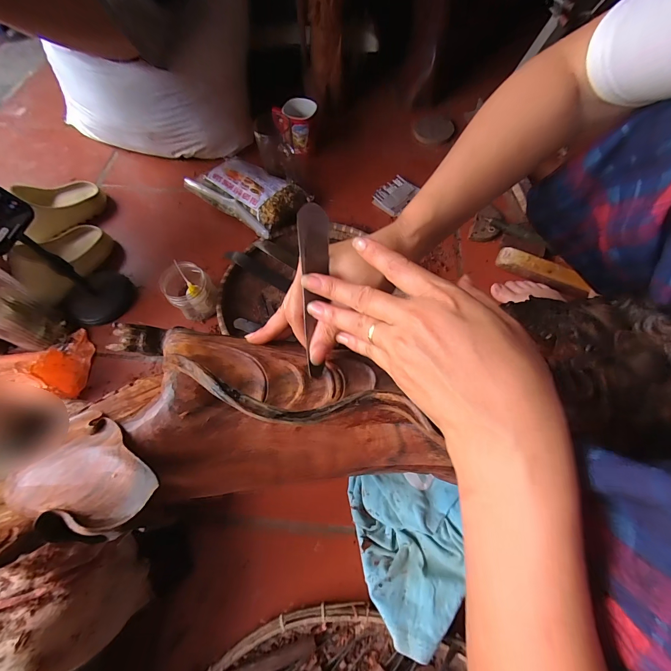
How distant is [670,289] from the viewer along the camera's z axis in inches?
11.22

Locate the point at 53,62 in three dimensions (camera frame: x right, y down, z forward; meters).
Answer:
(-0.605, -0.586, 0.704)

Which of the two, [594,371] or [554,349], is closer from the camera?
[594,371]

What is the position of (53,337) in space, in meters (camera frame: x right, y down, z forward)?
(-0.489, 0.004, 0.568)

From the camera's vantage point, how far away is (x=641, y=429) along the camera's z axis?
26.9cm

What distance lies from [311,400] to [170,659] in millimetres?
376

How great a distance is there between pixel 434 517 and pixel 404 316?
12.86 inches

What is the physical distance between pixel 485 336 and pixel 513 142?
19.5 cm

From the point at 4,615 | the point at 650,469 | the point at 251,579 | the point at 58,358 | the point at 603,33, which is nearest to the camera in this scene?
the point at 650,469

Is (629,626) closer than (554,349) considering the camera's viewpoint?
Yes

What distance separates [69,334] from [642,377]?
2.603 feet

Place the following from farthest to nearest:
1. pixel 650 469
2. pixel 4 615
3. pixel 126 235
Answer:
pixel 126 235 → pixel 4 615 → pixel 650 469

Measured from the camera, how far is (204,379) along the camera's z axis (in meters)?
0.233

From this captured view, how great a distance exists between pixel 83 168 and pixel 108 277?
1.254 ft

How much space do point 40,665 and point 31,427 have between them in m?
0.209

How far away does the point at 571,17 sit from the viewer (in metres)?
0.477

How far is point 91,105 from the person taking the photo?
2.352 feet

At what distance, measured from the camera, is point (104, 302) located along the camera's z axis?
596 mm

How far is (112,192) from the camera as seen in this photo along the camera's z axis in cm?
75.2

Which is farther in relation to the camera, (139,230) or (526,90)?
(139,230)

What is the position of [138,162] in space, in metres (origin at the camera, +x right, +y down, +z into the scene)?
(-0.473, -0.415, 0.787)

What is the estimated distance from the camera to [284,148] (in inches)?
24.97

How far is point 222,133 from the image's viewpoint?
2.377 feet
